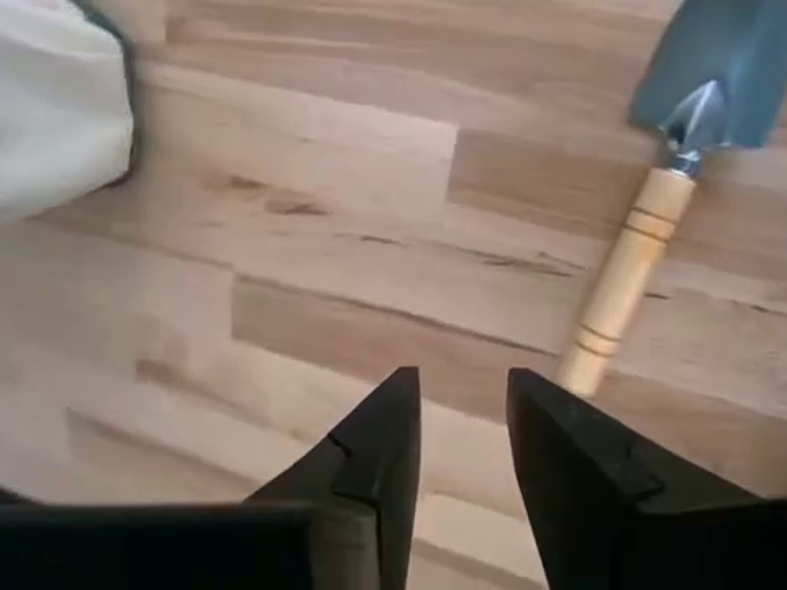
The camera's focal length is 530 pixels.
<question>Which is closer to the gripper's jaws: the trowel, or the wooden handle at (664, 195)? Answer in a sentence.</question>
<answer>When the trowel and the wooden handle are compared by distance to the fingertips, the closer is the wooden handle.</answer>
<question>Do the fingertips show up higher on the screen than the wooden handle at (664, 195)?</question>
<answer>No.</answer>
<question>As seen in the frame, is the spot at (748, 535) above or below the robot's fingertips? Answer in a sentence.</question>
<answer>The spot at (748, 535) appears below the robot's fingertips in the frame.</answer>
